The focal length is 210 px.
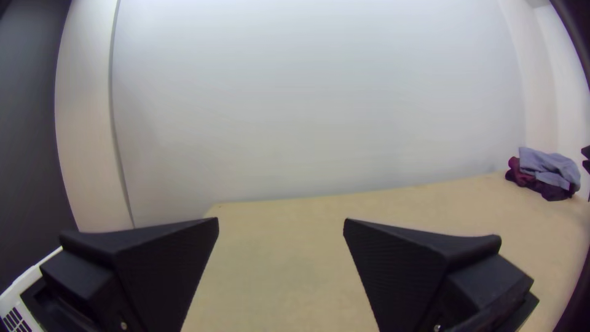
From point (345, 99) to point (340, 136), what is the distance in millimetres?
100

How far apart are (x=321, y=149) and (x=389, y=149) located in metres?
0.203

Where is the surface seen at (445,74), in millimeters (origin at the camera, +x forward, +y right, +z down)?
(486, 546, -315)

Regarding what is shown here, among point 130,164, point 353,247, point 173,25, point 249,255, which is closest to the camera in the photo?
point 353,247

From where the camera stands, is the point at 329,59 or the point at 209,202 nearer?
the point at 329,59

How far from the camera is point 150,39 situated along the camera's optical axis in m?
0.504

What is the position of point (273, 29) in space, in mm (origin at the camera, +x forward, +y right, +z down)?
(493, -20, -389)

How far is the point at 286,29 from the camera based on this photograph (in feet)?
1.612

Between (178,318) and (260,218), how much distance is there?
0.370 m

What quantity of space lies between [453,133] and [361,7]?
0.500 metres

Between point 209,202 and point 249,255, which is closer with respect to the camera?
point 249,255

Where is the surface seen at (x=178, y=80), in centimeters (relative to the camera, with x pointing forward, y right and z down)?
(53.5, -30.0, -26.4)

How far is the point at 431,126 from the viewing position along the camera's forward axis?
1.744ft

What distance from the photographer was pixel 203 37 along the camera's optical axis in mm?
503

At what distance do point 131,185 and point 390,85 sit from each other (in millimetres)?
910

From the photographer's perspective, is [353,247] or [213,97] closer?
[353,247]

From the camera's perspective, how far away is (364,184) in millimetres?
580

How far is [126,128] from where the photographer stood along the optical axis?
1.907ft

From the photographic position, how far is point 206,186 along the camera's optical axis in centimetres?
60.0

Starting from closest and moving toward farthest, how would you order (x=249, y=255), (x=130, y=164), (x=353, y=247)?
(x=353, y=247)
(x=249, y=255)
(x=130, y=164)

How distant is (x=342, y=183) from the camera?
0.582 metres

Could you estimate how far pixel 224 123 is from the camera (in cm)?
55.8

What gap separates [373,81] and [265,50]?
12.11 inches
